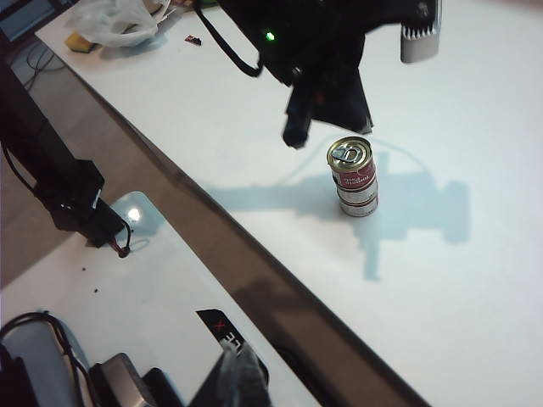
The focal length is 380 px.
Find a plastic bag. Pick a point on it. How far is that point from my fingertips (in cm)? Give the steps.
Where the fingertips would meet: pixel (240, 352), depth: about 9.6 cm
Plastic bag: pixel (103, 21), depth: about 84.0 cm
Ahead = object depth - fingertip depth = 84.0 - 9.6 = 74.4 cm
Right of the fingertips: about -36.6 cm
Down from the fingertips: about -42.9 cm
Total distance = sqrt(ahead^2 + right^2 + down^2) = sqrt(74.4^2 + (-36.6)^2 + (-42.9)^2) = 93.4 cm
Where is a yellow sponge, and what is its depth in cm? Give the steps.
Position in the image: (76, 42)
Opposite edges: (67, 36), (89, 51)
Apparent span = sqrt((89 - 67)^2 + (51 - 36)^2) = 27 px
Actual span: about 6.9 cm
Depth = focal length * actual span / apparent span = 380 * 6.9 / 27 = 97.1 cm
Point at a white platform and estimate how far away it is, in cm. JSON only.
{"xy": [434, 279], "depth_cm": 46.4}
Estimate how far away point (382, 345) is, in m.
0.44
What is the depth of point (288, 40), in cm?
27.7
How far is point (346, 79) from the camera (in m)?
0.30
